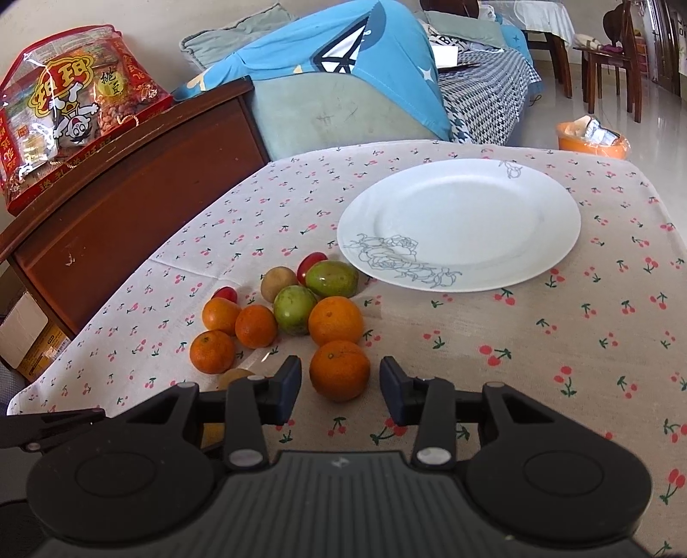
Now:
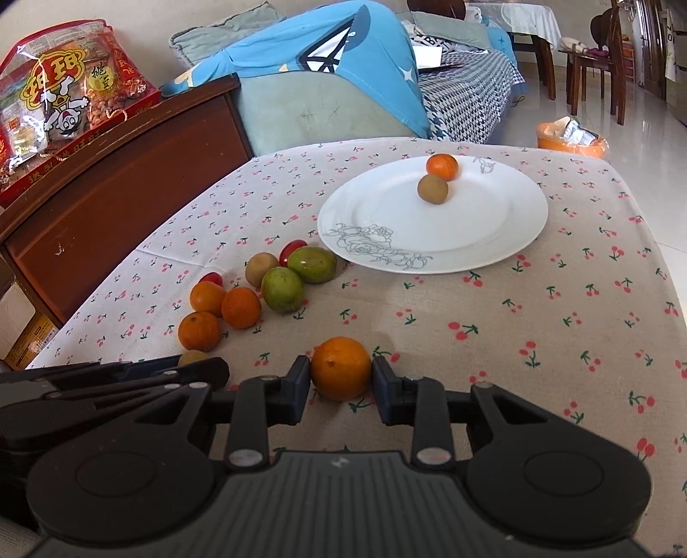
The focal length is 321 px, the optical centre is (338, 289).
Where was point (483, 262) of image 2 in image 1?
[516, 279]
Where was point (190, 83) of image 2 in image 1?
[202, 86]
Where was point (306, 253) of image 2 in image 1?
[325, 268]
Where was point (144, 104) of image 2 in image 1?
[156, 109]
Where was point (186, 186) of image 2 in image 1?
[200, 193]
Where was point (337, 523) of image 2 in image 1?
on the gripper
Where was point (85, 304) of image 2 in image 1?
[96, 316]
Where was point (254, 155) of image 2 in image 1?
[270, 159]
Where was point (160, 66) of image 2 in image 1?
[171, 71]
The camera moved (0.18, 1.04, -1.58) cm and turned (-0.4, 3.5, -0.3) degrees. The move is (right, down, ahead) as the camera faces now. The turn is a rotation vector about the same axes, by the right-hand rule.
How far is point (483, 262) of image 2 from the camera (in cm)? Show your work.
Match in image 1: (516, 279)
Lens distortion: too large to triangulate
Estimated depth ≈ 18.9 cm
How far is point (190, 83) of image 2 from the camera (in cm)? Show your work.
Match in image 1: (202, 86)
Lens distortion: too large to triangulate
Estimated depth ≈ 50.2 cm
